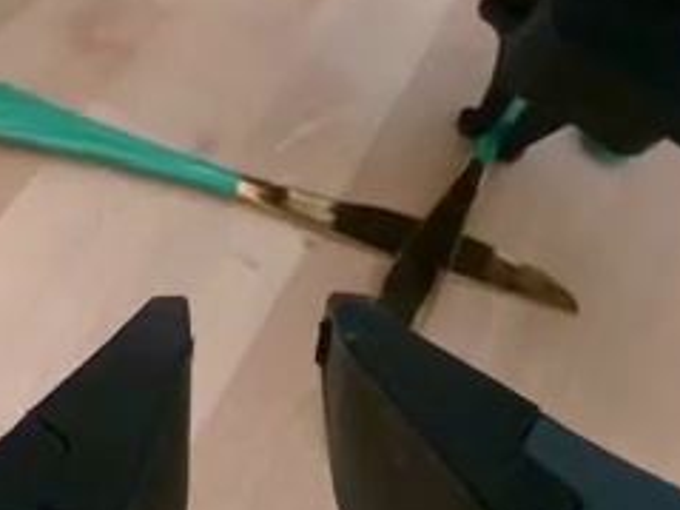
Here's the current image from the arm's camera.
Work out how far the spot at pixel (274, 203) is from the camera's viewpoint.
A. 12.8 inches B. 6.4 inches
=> A
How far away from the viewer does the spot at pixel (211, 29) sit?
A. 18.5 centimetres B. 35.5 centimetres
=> B
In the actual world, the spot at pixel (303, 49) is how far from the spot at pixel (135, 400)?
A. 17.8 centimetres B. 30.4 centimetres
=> B
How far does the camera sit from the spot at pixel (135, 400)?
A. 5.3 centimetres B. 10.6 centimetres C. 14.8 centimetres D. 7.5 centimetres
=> D
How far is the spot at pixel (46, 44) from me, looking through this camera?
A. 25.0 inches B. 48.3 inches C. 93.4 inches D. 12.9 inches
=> D
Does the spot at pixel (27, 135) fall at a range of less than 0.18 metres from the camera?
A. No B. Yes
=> A
